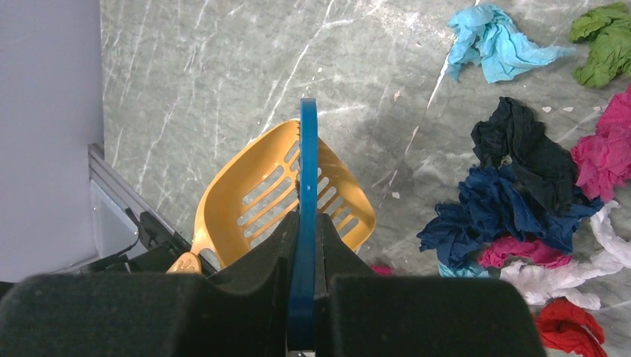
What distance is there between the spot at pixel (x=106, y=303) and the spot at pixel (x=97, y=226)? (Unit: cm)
81.5
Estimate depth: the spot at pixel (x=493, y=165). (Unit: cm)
21.1
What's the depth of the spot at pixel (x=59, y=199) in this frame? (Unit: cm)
61.8
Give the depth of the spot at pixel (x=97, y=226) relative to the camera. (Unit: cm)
69.4
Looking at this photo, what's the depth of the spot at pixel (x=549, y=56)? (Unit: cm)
17.4
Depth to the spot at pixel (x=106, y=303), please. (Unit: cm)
3.2
